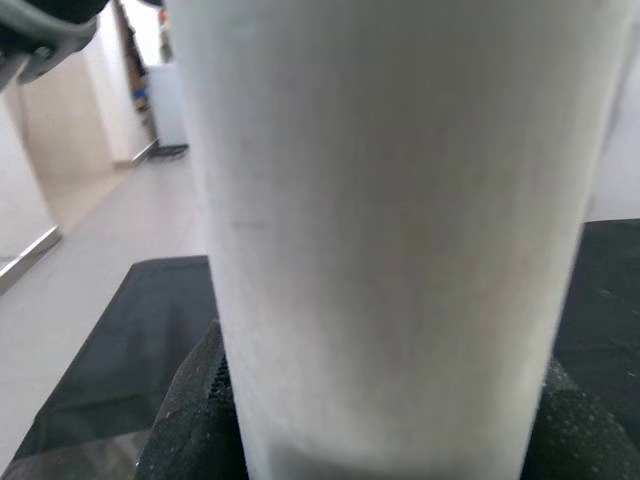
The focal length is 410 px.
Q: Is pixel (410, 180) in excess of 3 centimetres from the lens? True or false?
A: True
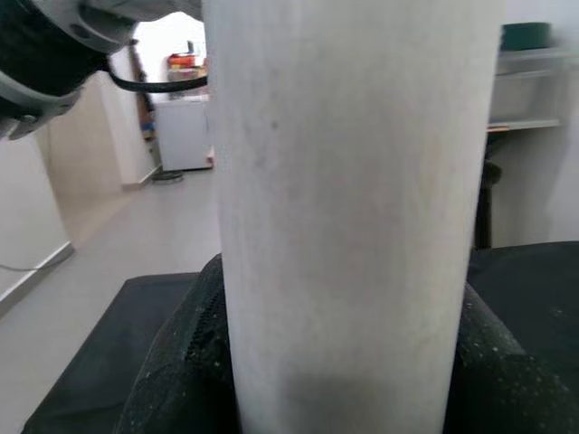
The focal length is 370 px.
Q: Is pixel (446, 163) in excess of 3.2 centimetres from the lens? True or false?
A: True
